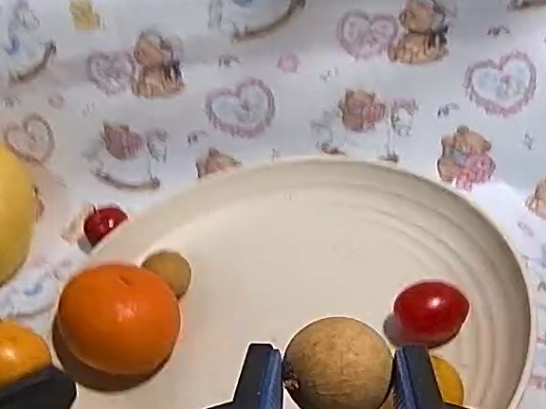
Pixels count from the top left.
<question>Panning which way, left or right, would be a mistake if you want the small red fruit at pixel 428,309 centred in the shot?</question>
<answer>left</answer>
<question>For the small red fruit at pixel 428,309 to be kept by the crop, which half of the frame should be trimmed off, right or left?</question>
<answer>left</answer>
